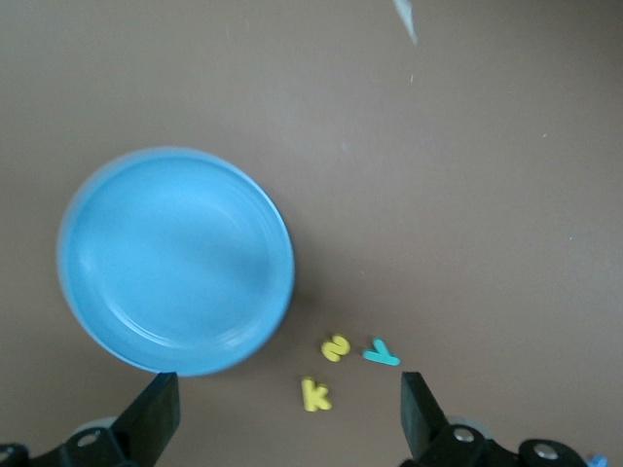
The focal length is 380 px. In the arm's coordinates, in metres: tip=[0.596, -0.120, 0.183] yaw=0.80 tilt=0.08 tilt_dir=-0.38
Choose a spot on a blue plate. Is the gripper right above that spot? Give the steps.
Blue plate: at (176, 258)
Going straight down, the gripper lands at: (297, 270)
Offset right in the image ≈ -0.110 m
Offset up in the image ≈ 0.016 m
Image right, in the arm's axes = (cos(yaw), sin(yaw)) = (cos(0.80), sin(0.80)) = (0.697, 0.717)
Image up, in the arm's axes = (-sin(yaw), cos(yaw)) = (-0.717, 0.697)
Move = offset right · image right + offset up · image up = -0.110 · (0.697, 0.717) + 0.016 · (-0.717, 0.697) = (-0.088, -0.068) m
Goal = tip + move = (0.596, -0.120) + (-0.088, -0.068) = (0.508, -0.188) m
Length of the move = √((-0.088)² + (-0.068)²) = 0.111 m
Lined up (within 0.02 m)? 0.111 ≥ 0.02, so no
